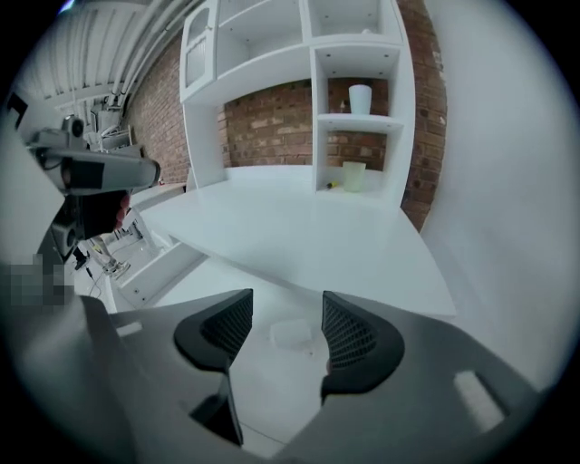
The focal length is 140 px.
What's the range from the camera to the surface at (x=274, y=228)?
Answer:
Roughly 28.2 cm.
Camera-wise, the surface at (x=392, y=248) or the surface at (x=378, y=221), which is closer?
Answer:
The surface at (x=392, y=248).
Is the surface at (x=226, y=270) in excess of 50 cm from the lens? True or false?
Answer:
False.
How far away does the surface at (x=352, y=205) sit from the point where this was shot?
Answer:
Roughly 38.9 cm.
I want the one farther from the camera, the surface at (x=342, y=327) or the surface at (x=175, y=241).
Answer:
The surface at (x=175, y=241).
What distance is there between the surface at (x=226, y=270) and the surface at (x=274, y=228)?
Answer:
Roughly 19.3 cm.
